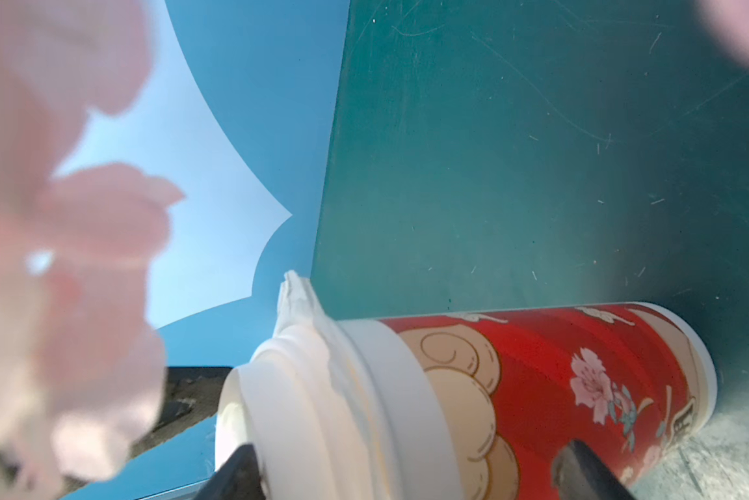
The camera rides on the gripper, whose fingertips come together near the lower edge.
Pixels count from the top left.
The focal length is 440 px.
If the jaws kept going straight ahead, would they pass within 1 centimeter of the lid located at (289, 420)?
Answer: No.
